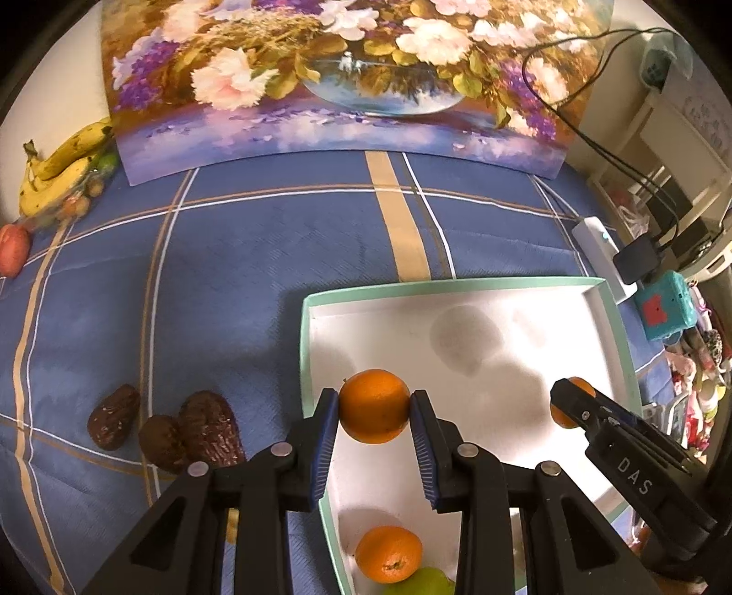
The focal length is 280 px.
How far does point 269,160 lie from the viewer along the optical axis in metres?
0.25

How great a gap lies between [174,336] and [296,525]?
6.05 inches

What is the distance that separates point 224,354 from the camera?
170mm

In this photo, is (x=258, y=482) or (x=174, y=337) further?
(x=174, y=337)

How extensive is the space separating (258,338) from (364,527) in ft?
0.47

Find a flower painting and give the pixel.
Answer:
(343, 78)

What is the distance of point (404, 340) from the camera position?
0.19 metres

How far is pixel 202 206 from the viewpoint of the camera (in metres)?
0.21

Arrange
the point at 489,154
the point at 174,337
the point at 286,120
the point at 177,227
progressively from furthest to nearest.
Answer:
the point at 489,154 > the point at 286,120 > the point at 177,227 > the point at 174,337

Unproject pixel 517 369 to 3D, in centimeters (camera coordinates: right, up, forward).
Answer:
(11.4, -3.7, 19.5)

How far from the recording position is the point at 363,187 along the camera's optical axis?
242 mm

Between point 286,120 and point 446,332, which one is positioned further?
point 286,120

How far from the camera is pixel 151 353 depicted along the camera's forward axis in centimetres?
16.0

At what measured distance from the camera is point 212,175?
0.23 m

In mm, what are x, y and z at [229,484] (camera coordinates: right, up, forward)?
(-40, -46, 63)

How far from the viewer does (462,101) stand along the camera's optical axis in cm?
22.7

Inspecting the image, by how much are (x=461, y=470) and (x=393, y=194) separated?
0.777ft

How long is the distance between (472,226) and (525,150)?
7.20 inches

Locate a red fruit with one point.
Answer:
[14, 250]
